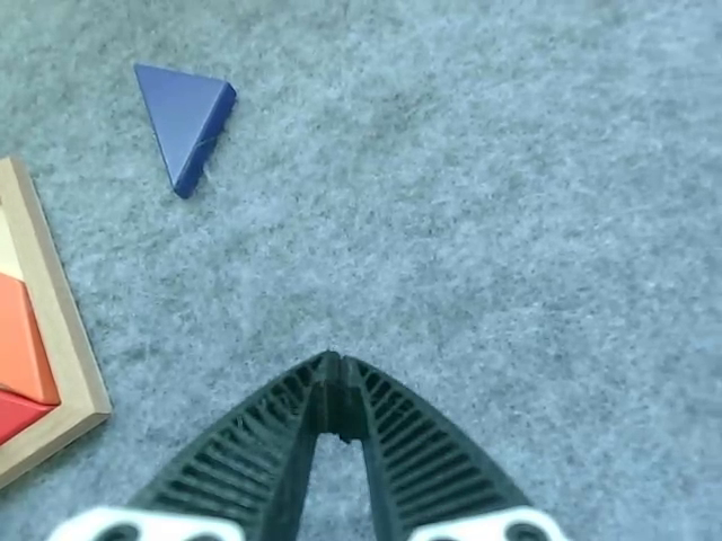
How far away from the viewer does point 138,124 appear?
0.685ft

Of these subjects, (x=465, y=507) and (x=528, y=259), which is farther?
(x=528, y=259)

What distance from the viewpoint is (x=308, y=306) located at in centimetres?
16.5

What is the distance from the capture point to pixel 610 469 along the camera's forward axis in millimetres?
132

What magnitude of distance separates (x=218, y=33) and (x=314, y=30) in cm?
4.4

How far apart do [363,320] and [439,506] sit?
0.267 ft

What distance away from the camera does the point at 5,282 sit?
18.7cm

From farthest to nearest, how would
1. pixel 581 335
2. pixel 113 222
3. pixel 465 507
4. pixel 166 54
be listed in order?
pixel 166 54
pixel 113 222
pixel 581 335
pixel 465 507

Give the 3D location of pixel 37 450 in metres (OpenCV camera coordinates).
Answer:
(-0.108, 0.058, 0.163)

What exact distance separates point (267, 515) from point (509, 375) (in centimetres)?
8.5

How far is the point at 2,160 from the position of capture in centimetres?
20.8

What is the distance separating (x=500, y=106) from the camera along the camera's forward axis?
17.2 centimetres

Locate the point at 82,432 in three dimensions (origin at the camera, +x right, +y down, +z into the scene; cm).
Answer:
(-9.5, 5.3, 16.7)

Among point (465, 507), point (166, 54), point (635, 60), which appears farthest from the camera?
point (166, 54)

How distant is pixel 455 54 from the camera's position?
0.183 metres

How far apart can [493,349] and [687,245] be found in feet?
0.203

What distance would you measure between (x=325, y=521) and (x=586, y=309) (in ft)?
0.311

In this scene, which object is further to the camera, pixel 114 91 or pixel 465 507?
pixel 114 91

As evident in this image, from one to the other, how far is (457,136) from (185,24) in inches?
5.29

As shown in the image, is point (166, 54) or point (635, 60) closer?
point (635, 60)

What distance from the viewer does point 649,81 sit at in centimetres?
16.2

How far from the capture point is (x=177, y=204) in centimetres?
19.1

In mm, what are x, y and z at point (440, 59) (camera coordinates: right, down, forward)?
(24, -76, 183)
